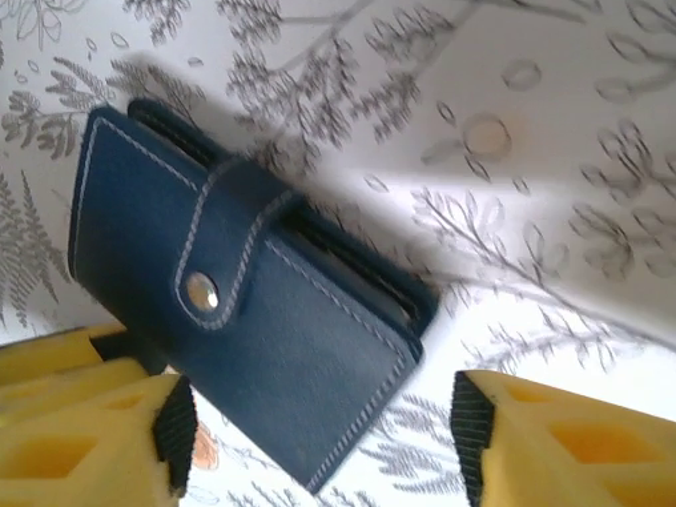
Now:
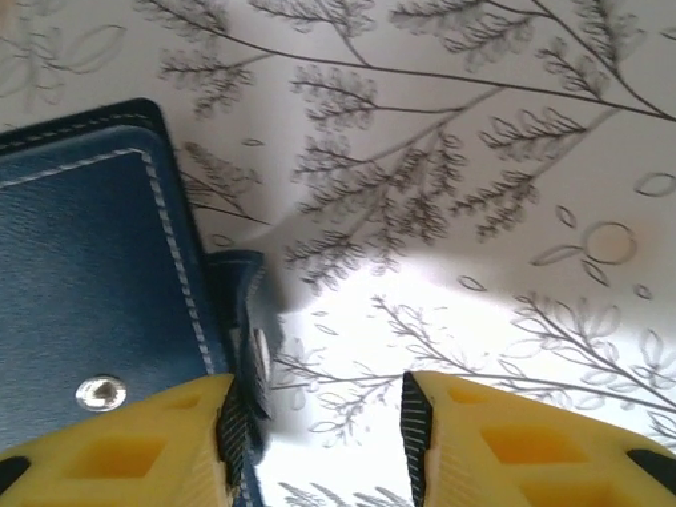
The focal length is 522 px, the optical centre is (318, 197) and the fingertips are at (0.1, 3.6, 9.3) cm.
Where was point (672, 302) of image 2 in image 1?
[548, 196]
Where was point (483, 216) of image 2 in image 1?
[378, 116]
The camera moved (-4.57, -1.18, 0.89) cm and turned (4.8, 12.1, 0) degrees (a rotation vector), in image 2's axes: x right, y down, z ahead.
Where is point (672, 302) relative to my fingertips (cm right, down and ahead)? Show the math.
Same point in image 1: (548, 196)
Lens distortion: small
Corrected for the turn = (548, 196) rotated by (-4.8, -12.1, 0) degrees = (426, 239)
Parallax in x = 426 - 672 = -246 px
Pixels from centre = 426 - 318 = 108 px
Depth = (focal length * move right - pixels from centre * move ahead) / parallax = (522 * (-4.57) - 108 * 0.89) / (-246) = (-2385.54 - 96.12) / (-246) = -2481.66 / (-246) = 10.1 cm
Right of the camera ≈ 7.0 cm
Down from the camera ≈ 2.1 cm
Offset = (right, down, depth) - fingertips = (7.0, 2.1, 10.1) - (0.1, 3.6, 9.3) = (6.9, -1.5, 0.8) cm
Would the fingertips close on that exact spot? no
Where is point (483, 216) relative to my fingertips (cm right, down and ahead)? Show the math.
Same point in image 1: (378, 116)
Lens distortion: small
Corrected for the turn = (378, 116) rotated by (-4.8, -12.1, 0) degrees = (267, 161)
Parallax in x = 267 - 483 = -216 px
Pixels from centre = 267 - 318 = -51 px
Depth = (focal length * move right - pixels from centre * move ahead) / parallax = (522 * (-4.57) - (-51) * 0.89) / (-216) = (-2385.54 - (-45.39)) / (-216) = -2340.15 / (-216) = 10.8 cm
Right of the camera = (x - centre x) * depth / focal length = (483 - 318) * 10.8 / 522 = 3.4 cm
Down from the camera = (y - centre y) * depth / focal length = (216 - 197) * 10.8 / 522 = 0.4 cm
Offset = (right, down, depth) - fingertips = (3.4, 0.4, 10.8) - (0.1, 3.6, 9.3) = (3.3, -3.2, 1.5) cm
Would the fingertips close on that exact spot? no
